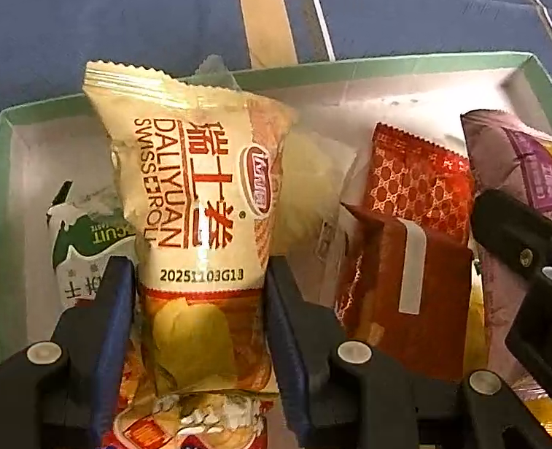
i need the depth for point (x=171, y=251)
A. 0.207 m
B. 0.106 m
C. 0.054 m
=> B.
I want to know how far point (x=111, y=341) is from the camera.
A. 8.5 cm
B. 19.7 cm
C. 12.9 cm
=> A.
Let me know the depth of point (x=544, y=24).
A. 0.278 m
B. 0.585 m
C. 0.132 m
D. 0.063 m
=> A.
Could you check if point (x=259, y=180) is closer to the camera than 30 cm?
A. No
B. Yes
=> B.
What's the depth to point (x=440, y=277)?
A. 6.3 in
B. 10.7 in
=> A.
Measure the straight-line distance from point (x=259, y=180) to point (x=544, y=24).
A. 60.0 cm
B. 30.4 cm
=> B.
